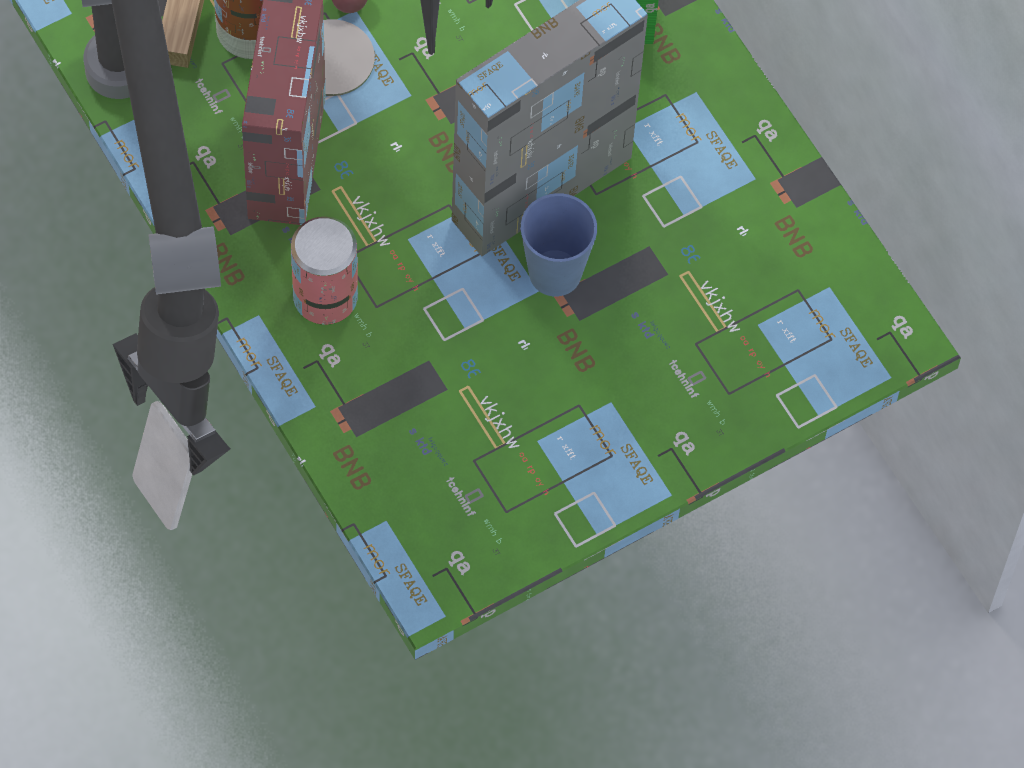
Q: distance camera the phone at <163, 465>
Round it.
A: ~4.0 m
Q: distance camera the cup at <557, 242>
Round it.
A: ~4.3 m
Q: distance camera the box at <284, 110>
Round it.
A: ~4.2 m
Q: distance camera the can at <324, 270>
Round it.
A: ~4.2 m
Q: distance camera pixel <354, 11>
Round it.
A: ~4.4 m
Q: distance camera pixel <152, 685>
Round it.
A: ~5.1 m
